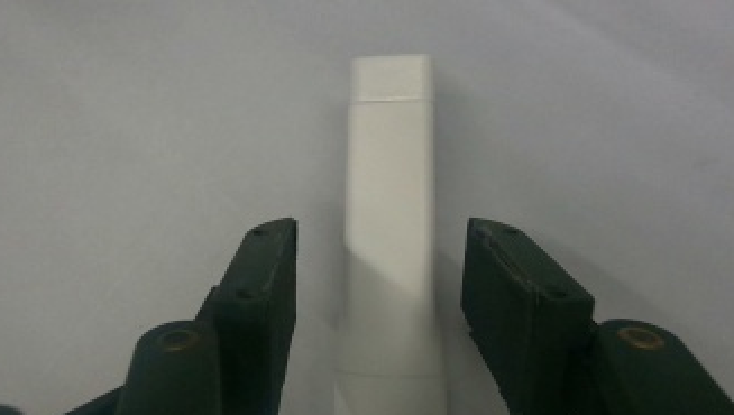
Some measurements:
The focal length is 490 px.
**Depth to the white tube at (391,274), please.**
About 3.7 inches.

**Find the distance between the spot at pixel (602,21) and the camera.**
About 5.1 inches.

**How far off is the spot at pixel (230,39) from whoever took this picture?**
About 5.7 inches.

**The spot at pixel (571,333) or the spot at pixel (124,301): which one is farther away from the camera?**
The spot at pixel (124,301).

**How far off is the spot at pixel (602,21) from the white tube at (391,274)?**
About 3.5 inches.

**Along the viewing direction, how far away is the spot at pixel (32,88)?**
About 5.9 inches.

**What's the distance from my viewpoint to the spot at pixel (198,353)?**
About 2.4 inches.

**At what distance from the camera does the spot at pixel (317,37) appear?**
About 5.5 inches.

